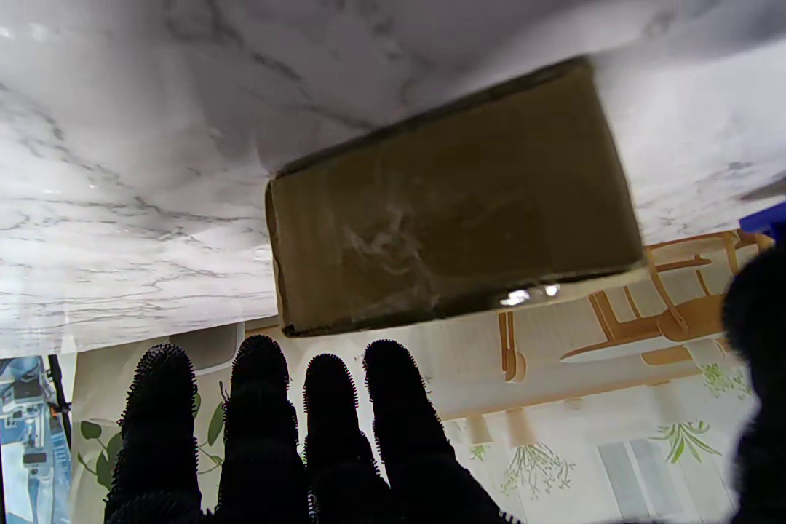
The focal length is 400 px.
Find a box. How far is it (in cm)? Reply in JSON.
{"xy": [463, 208], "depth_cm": 9.1}
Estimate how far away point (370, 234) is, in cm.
10.1
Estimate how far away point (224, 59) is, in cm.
6.6
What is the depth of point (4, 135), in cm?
7.6
